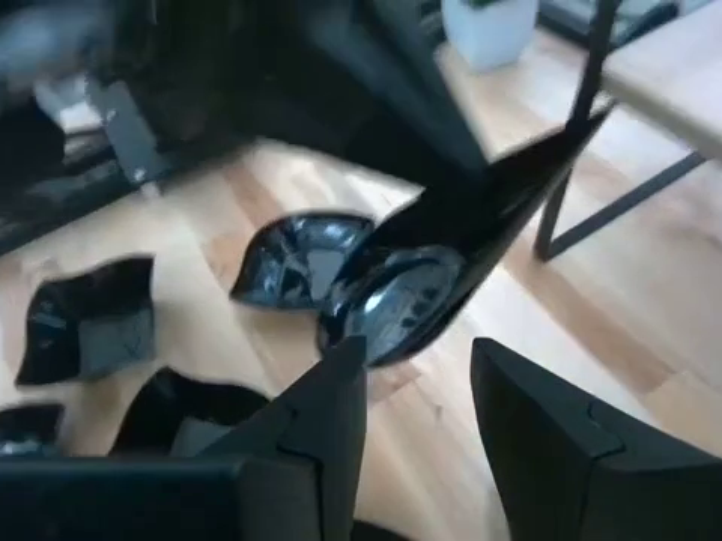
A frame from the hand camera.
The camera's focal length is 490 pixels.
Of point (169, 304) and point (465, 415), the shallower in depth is point (465, 415).
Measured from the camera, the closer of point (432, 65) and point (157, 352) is point (432, 65).
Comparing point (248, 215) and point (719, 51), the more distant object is point (248, 215).
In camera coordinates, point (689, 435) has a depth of 26 centimeters.
